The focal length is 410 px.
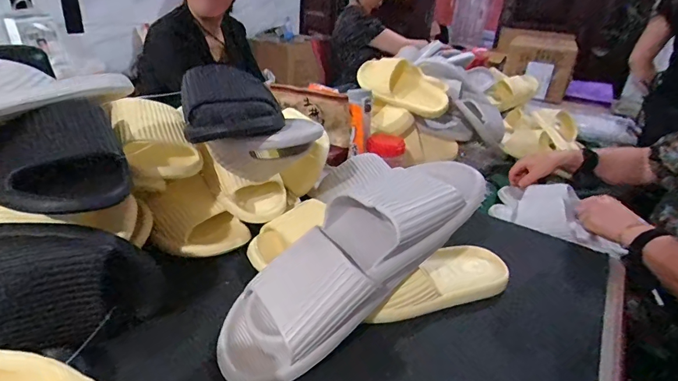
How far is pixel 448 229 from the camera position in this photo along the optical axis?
1.391 feet

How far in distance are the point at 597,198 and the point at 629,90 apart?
160.7cm

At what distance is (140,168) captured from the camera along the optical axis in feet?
1.552

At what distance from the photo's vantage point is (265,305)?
384mm

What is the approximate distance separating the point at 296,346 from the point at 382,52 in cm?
214.5

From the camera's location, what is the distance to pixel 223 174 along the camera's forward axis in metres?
0.545

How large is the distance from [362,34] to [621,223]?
177.6 cm

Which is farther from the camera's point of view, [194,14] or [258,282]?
[194,14]

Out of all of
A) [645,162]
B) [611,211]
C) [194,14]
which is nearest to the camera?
[611,211]

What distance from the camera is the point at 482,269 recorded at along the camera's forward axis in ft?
1.698

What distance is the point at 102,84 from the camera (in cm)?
51.6

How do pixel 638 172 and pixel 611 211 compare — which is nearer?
pixel 611 211

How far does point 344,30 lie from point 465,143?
4.429 feet

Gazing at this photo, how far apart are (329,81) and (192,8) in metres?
1.292

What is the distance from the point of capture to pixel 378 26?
2.147 meters

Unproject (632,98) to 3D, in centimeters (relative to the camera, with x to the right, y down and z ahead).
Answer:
(140.3, -43.8, 196.0)

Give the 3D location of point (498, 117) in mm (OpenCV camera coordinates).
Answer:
(432, -197, 1113)

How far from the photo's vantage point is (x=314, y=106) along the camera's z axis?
87.4 centimetres

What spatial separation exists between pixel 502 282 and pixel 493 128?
26.31 inches

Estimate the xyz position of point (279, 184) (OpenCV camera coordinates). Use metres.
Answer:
(-0.087, -0.009, 0.601)

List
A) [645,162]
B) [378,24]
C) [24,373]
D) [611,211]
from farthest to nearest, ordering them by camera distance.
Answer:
[378,24] > [645,162] > [611,211] > [24,373]

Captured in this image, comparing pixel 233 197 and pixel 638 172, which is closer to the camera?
pixel 233 197

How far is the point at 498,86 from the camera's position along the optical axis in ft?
5.563
